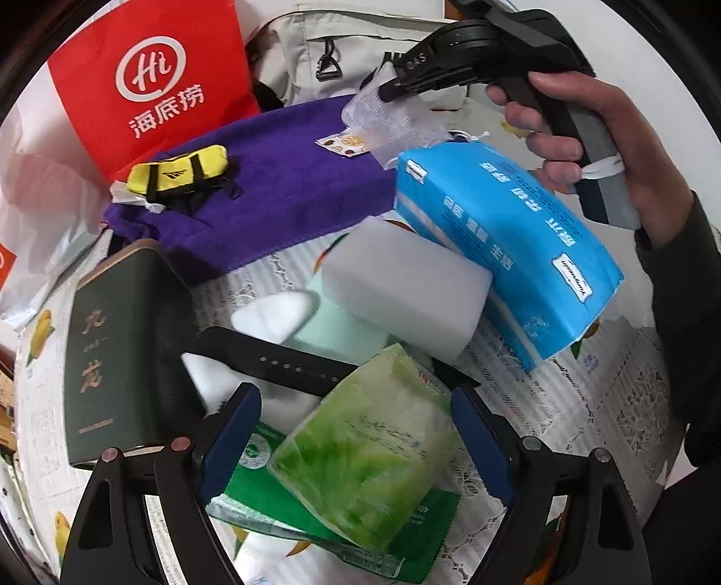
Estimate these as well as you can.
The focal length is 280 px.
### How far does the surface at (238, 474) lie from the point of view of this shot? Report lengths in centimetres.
9.7 centimetres

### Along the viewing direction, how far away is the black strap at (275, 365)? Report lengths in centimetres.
13.2 centimetres

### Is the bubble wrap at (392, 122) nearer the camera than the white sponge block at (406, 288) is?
No

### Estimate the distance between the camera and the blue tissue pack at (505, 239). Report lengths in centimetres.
12.3 centimetres

